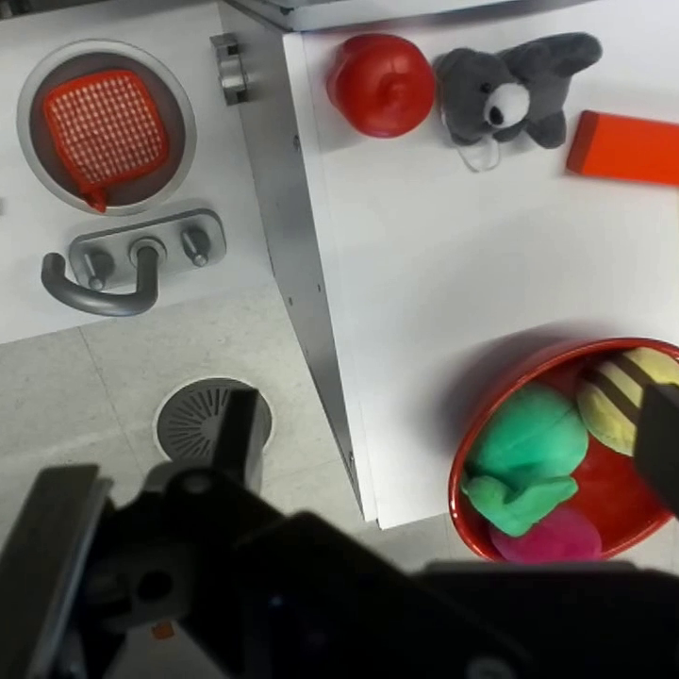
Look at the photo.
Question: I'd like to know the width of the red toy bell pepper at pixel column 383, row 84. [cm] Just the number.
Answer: 3.8

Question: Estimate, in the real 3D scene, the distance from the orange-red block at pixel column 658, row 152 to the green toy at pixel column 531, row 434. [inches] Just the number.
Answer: 6.1

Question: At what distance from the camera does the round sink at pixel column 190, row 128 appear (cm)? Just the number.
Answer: 67.1

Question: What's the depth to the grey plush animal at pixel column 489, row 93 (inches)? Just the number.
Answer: 11.5

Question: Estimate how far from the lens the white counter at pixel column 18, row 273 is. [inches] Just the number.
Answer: 27.3

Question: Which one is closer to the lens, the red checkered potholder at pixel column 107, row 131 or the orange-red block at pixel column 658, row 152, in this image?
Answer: orange-red block

